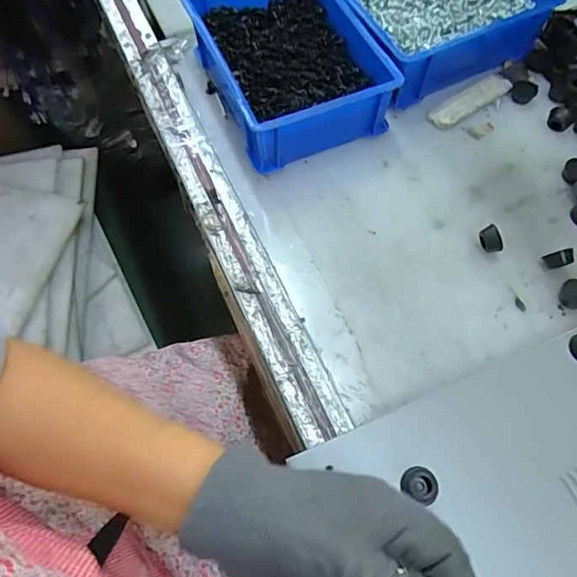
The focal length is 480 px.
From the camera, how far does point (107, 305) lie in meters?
1.060

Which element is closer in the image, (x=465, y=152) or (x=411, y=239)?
(x=411, y=239)

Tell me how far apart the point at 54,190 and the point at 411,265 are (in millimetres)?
940

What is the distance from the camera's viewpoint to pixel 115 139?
1.309m

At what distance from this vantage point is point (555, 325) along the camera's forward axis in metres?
0.389

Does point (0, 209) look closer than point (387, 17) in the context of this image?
No

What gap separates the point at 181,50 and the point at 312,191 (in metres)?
0.236

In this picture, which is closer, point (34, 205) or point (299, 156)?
point (299, 156)

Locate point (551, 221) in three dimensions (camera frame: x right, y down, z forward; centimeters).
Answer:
(24.1, -6.2, 43.7)

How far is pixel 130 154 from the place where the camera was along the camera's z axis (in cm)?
129.6

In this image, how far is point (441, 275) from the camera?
1.357 feet

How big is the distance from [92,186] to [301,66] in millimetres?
875

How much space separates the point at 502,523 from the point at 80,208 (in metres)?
1.029

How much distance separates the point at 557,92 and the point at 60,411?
20.99 inches

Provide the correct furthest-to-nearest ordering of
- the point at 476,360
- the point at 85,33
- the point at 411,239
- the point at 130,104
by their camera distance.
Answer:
the point at 130,104 > the point at 85,33 > the point at 411,239 > the point at 476,360

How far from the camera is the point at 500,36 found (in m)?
0.478

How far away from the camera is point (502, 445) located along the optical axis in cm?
33.7

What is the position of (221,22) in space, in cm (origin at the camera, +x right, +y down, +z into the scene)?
(-6.7, -26.8, 48.9)

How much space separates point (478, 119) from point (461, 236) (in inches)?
5.49

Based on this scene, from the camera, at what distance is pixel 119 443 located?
26.1 cm

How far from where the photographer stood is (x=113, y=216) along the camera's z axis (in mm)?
1323

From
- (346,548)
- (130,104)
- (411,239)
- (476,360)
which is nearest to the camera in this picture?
(346,548)

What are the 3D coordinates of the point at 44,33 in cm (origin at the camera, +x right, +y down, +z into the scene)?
(-51.3, -53.7, 103.4)
